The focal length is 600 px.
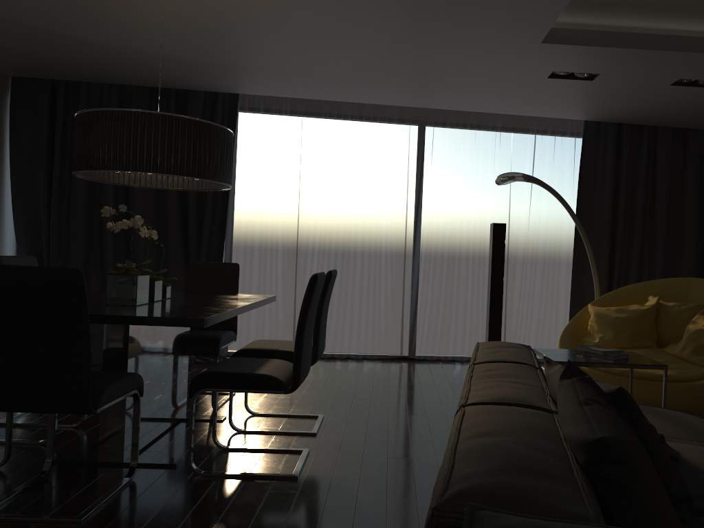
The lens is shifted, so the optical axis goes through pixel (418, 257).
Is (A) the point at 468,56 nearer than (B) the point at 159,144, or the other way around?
(B) the point at 159,144

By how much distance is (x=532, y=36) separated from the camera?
3.85 metres

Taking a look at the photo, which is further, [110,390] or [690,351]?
[690,351]

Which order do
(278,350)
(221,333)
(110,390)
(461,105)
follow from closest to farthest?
(110,390), (278,350), (221,333), (461,105)

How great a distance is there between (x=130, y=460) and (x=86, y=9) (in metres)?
2.72

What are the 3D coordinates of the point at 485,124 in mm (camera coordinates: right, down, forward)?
(699, -1404, 6344)

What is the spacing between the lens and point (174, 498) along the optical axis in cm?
254

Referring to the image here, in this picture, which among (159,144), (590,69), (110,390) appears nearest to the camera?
(110,390)

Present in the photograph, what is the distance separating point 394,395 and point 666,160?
376 centimetres

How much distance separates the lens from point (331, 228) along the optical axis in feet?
20.3

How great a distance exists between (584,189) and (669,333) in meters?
2.09

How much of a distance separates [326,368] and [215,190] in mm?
2475

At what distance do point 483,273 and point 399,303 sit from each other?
95cm

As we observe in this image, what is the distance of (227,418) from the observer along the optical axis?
12.5ft

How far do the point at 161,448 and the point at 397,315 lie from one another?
3295mm

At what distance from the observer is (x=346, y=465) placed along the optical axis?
3.04m

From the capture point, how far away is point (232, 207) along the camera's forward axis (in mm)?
6008

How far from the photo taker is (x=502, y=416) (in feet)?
4.81

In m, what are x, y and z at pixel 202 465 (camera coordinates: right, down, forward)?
(-1.05, 1.01, 2.95)

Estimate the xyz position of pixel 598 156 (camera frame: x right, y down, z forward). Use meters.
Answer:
(1.85, -1.04, 6.20)

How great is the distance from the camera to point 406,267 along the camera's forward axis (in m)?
6.24

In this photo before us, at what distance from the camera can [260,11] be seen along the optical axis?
364cm

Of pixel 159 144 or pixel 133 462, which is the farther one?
pixel 159 144
